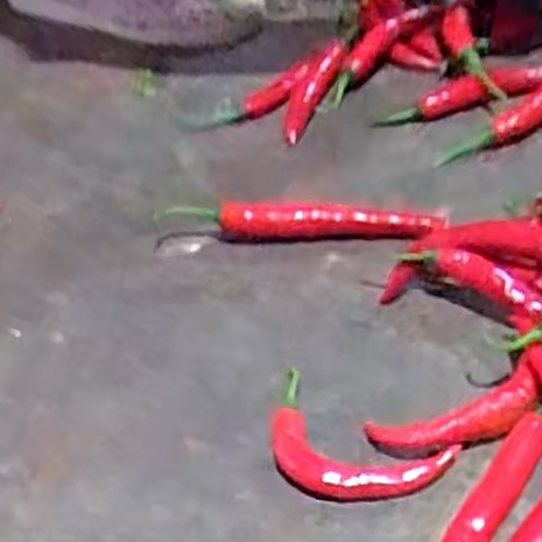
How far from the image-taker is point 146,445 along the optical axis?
0.472 meters

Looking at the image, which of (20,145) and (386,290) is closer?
(386,290)

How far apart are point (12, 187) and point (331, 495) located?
0.351 m

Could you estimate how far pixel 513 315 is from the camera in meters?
0.477

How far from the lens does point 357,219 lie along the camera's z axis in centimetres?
55.4

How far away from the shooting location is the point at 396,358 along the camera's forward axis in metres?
0.489

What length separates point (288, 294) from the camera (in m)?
0.538

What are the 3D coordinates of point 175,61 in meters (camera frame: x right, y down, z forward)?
(-0.075, -0.167, 0.747)

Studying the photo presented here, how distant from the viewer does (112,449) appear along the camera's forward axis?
47.1 cm

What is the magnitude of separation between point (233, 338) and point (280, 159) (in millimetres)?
161

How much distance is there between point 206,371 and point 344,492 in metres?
0.114

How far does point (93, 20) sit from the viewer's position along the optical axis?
0.782m

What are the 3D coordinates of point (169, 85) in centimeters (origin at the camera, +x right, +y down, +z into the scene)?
(-7.7, -14.1, 71.6)

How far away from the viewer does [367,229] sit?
55.4 cm

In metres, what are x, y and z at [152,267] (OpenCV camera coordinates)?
(-0.074, -0.002, 0.573)

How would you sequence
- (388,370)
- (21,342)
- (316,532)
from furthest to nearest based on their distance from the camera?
(21,342)
(388,370)
(316,532)

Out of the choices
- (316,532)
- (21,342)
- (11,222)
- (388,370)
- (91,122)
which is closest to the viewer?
(316,532)

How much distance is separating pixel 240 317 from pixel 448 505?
17.4cm

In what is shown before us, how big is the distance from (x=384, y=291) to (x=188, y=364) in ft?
0.391

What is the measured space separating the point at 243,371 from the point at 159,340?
2.21 inches

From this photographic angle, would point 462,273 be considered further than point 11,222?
No

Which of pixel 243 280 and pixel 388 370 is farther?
pixel 243 280

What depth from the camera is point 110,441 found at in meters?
0.476
